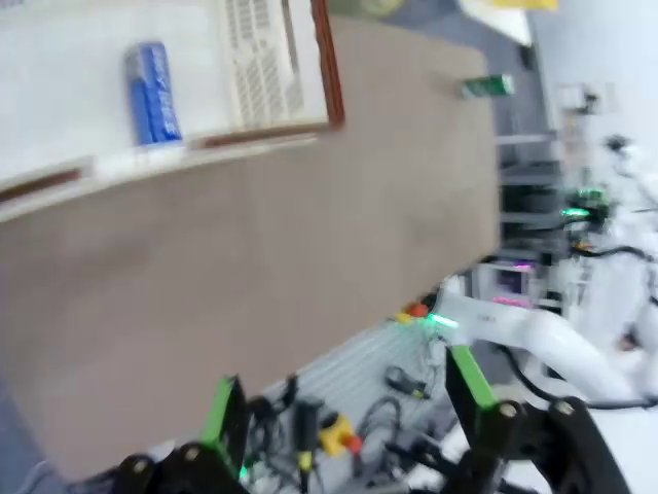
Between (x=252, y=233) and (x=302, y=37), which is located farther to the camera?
(x=252, y=233)

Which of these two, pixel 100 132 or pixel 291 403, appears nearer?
pixel 100 132

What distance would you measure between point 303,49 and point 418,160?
0.476 metres

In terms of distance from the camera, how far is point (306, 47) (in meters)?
0.329

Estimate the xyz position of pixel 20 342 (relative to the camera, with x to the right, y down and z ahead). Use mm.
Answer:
(-356, 102, 314)

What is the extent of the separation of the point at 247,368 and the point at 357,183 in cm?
36.0

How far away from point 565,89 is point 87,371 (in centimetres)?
282.5

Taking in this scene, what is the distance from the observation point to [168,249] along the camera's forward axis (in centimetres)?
43.9

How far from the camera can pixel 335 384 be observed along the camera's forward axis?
2.760 feet

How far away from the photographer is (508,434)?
0.282 feet

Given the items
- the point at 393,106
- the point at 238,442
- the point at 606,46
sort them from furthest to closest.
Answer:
the point at 606,46, the point at 393,106, the point at 238,442

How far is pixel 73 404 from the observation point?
14.14 inches

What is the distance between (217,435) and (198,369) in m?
0.424

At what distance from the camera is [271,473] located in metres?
0.699

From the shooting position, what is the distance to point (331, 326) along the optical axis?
0.645m

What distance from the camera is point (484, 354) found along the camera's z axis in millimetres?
3233

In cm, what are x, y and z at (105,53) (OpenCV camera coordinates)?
(-26.9, -23.9, 34.5)
